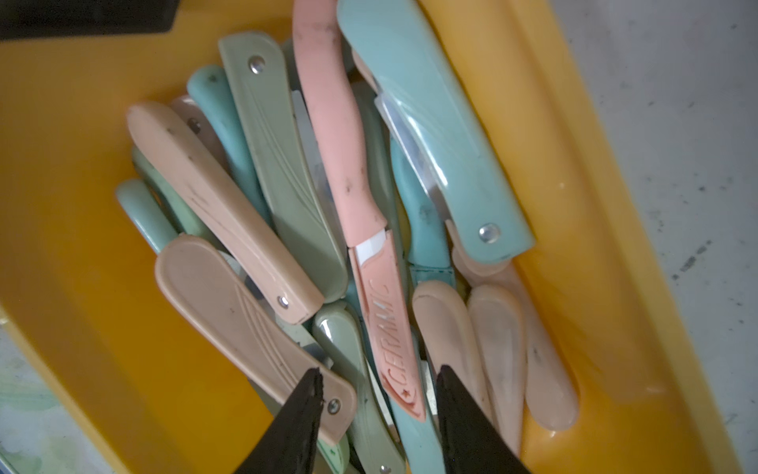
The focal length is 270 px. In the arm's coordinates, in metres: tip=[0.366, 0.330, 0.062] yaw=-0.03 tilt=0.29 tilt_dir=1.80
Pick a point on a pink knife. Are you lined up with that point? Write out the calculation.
Pink knife: pixel (330, 101)
Going straight down, the gripper lands at: (381, 344)
Gap right in the image ≈ -0.019 m
Gap up in the image ≈ 0.093 m
Image right, in the arm's axes = (cos(yaw), sin(yaw)) = (cos(-0.03), sin(-0.03)) = (1.000, -0.030)
Image up, in the arm's axes = (-sin(yaw), cos(yaw)) = (0.030, 1.000)
Move = gap right * image right + gap up * image up = -0.019 * (1.000, -0.030) + 0.093 * (0.030, 1.000) = (-0.016, 0.094) m
Goal = tip + move = (0.366, 0.330) + (-0.016, 0.094) = (0.350, 0.424) m
Length of the move = sqrt((-0.016)^2 + 0.094^2) = 0.095 m
Lined up (within 0.02 m)? 0.095 >= 0.02, so no
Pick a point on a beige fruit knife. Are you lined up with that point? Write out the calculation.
Beige fruit knife: pixel (201, 285)
Going straight down, the gripper lands at: (381, 344)
Gap right in the image ≈ -0.067 m
Gap up in the image ≈ 0.030 m
Image right, in the arm's axes = (cos(yaw), sin(yaw)) = (cos(-0.03), sin(-0.03)) = (1.000, -0.030)
Image up, in the arm's axes = (-sin(yaw), cos(yaw)) = (0.030, 1.000)
Move = gap right * image right + gap up * image up = -0.067 * (1.000, -0.030) + 0.030 * (0.030, 1.000) = (-0.066, 0.032) m
Goal = tip + move = (0.366, 0.330) + (-0.066, 0.032) = (0.300, 0.362) m
Length of the move = sqrt((-0.066)^2 + 0.032^2) = 0.073 m
Lined up (within 0.02 m)? 0.073 >= 0.02, so no
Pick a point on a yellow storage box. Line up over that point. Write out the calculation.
Yellow storage box: pixel (169, 410)
Going straight down, the gripper lands at: (381, 344)
Gap right in the image ≈ -0.083 m
Gap up in the image ≈ -0.016 m
Image right, in the arm's axes = (cos(yaw), sin(yaw)) = (cos(-0.03), sin(-0.03)) = (1.000, -0.030)
Image up, in the arm's axes = (-sin(yaw), cos(yaw)) = (0.030, 1.000)
Move = gap right * image right + gap up * image up = -0.083 * (1.000, -0.030) + (-0.016) * (0.030, 1.000) = (-0.083, -0.014) m
Goal = tip + move = (0.366, 0.330) + (-0.083, -0.014) = (0.283, 0.316) m
Length of the move = sqrt((-0.083)^2 + (-0.014)^2) = 0.084 m
Lined up already (within 0.02 m)? 0.084 >= 0.02, so no
